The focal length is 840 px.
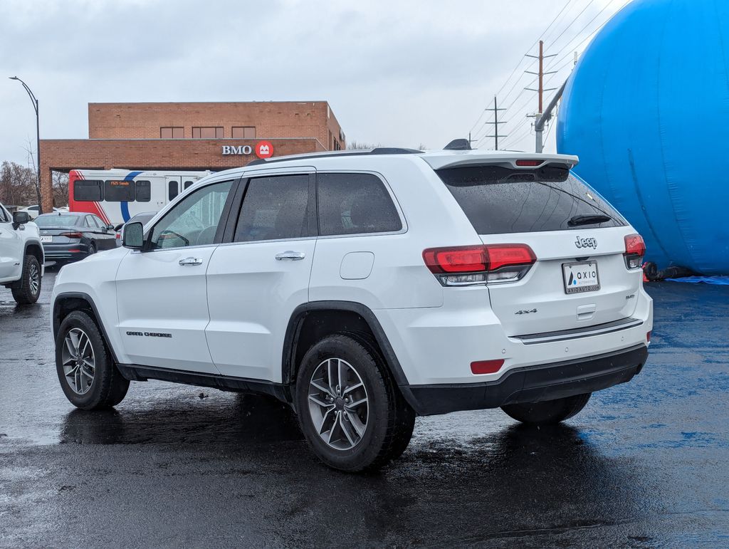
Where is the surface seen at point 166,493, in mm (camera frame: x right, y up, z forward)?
(-1078, -1192, 4566)

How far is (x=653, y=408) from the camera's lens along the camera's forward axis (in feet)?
20.7

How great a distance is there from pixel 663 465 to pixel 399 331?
1824 millimetres

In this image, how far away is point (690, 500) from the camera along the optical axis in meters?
4.31

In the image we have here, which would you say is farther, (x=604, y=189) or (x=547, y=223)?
(x=604, y=189)

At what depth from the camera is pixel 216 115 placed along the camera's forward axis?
64.6 m

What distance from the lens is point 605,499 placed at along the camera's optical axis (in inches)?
171

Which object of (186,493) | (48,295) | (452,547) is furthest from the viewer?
(48,295)

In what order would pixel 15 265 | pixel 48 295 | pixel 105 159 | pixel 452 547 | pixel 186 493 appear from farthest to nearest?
pixel 105 159, pixel 48 295, pixel 15 265, pixel 186 493, pixel 452 547

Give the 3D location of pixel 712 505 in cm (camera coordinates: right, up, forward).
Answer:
(175, -116, 423)

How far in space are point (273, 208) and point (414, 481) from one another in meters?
1.92

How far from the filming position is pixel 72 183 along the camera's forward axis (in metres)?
35.8

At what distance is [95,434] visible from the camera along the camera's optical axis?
5.91 metres

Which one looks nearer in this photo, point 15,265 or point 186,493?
point 186,493

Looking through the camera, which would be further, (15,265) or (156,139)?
(156,139)

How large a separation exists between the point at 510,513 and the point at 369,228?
1.71 m

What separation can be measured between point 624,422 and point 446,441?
4.41 feet

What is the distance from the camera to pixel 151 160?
53688 mm

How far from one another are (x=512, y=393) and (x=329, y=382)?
3.49 feet

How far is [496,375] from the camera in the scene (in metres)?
4.30

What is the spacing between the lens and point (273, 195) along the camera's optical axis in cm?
542

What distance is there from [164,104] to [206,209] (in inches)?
2430

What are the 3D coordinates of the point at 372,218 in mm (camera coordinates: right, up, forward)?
(47, 316, 4777)
